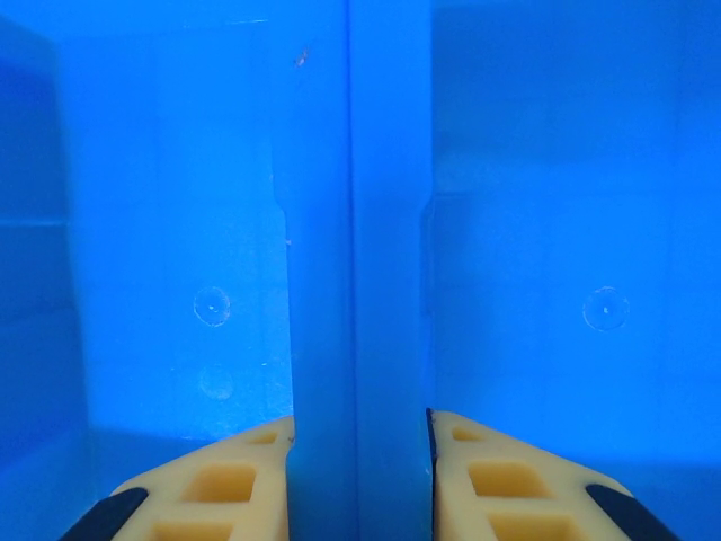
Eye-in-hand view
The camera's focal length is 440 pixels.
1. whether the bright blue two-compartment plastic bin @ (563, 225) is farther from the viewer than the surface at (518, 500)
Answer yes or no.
yes
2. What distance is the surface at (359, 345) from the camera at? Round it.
roughly 0.06m
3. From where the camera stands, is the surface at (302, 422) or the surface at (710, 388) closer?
the surface at (302, 422)
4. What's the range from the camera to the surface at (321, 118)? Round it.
roughly 0.06m
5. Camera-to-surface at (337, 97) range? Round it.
roughly 0.06m
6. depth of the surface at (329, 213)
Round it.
roughly 0.06m
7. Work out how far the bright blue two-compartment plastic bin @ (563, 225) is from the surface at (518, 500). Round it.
roughly 0.12m
